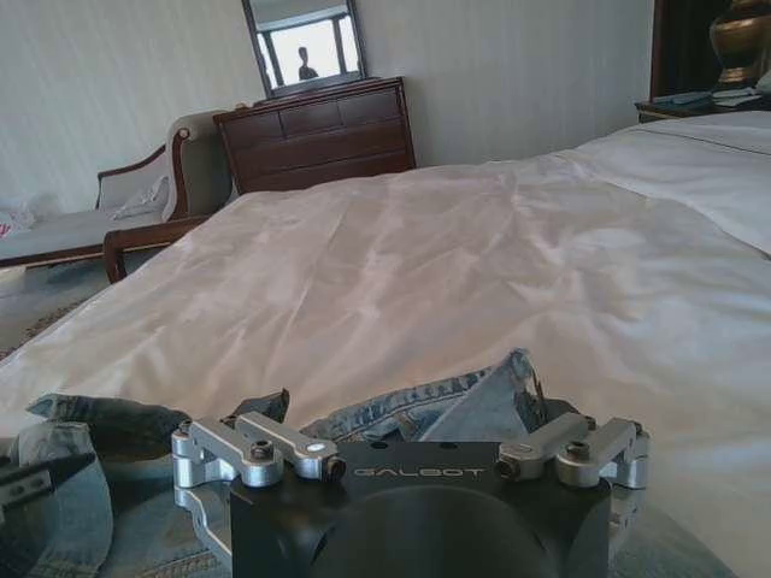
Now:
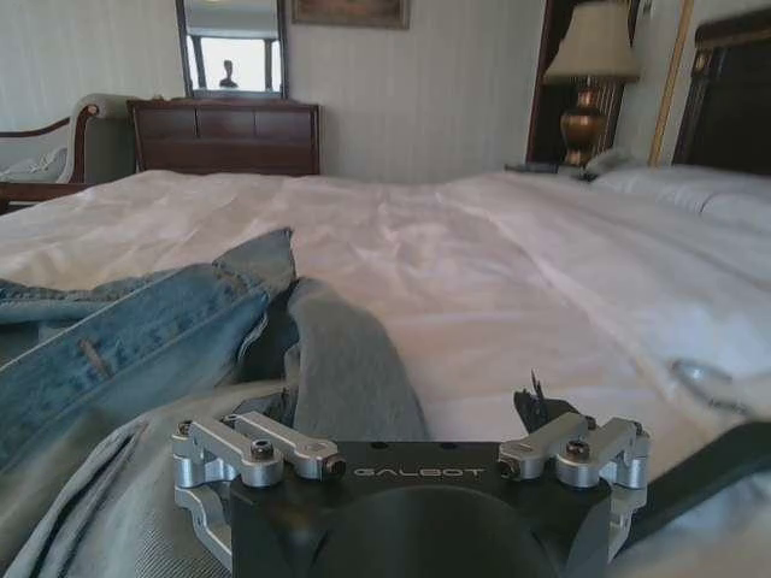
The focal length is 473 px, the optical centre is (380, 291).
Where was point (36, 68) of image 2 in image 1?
[131, 102]
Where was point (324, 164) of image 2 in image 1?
[417, 142]
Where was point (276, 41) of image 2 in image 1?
[346, 16]
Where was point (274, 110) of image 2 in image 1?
[355, 93]
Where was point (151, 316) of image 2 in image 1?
out of view
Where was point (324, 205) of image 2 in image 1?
[446, 211]
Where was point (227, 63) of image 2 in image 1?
[301, 50]
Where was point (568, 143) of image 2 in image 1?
[722, 59]
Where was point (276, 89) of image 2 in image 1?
[353, 70]
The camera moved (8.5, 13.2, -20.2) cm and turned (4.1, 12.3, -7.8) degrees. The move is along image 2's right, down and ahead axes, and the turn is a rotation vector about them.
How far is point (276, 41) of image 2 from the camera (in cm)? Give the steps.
Match in image 1: (346, 16)
Lens distortion: small
With the camera's turn undone = (346, 16) rotated by (-4.1, -12.3, 7.8) degrees = (280, 43)
Shift in x = 280 − 276 = 4 px, too small to triangulate
Estimated depth ≈ 318.4 cm
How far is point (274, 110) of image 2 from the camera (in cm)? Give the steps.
Match in image 1: (355, 93)
Lens distortion: small
With the camera's turn undone = (355, 93) rotated by (-4.1, -12.3, 7.8) degrees = (278, 118)
Shift in y = 118 − 110 = 8 px, too small to triangulate
Estimated depth ≈ 292.6 cm
